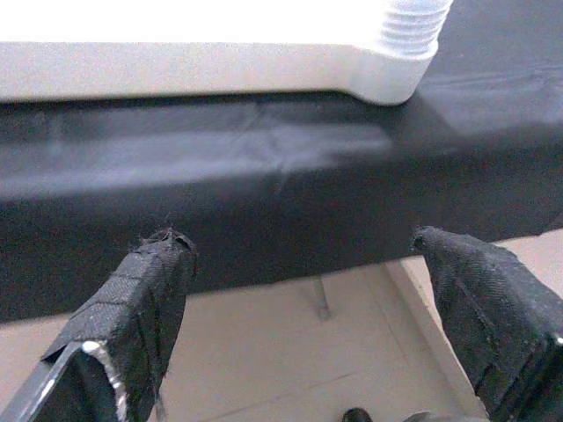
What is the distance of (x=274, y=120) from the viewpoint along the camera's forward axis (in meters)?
0.206

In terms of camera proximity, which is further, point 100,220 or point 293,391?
point 293,391

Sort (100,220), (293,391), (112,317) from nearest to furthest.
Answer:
(112,317), (100,220), (293,391)

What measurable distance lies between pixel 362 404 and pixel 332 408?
0.228 ft

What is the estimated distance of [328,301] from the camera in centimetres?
89.5

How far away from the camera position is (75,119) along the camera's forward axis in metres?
0.193

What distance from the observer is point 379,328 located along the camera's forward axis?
34.42 inches

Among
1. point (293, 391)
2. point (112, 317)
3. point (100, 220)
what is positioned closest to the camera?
point (112, 317)

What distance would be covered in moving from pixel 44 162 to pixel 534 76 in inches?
12.59

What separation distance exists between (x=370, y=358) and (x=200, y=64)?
80.4 centimetres

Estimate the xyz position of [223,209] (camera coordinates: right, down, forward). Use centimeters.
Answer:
(-3.1, 0.0, 18.5)

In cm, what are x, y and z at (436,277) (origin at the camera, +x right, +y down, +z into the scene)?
(4.1, 1.8, 9.5)

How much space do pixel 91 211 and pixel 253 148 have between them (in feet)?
0.281

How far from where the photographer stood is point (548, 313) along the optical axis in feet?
0.209

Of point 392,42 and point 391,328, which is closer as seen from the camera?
point 392,42

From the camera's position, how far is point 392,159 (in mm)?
198

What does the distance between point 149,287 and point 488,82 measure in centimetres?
26.7

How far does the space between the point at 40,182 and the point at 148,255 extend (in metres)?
0.120

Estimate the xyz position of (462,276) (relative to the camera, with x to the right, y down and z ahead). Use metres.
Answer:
(0.042, 0.016, 0.084)

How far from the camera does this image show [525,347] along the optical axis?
0.211 feet

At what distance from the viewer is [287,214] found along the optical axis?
0.198 m

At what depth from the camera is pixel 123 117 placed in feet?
0.646

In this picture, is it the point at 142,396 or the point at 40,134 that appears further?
the point at 40,134
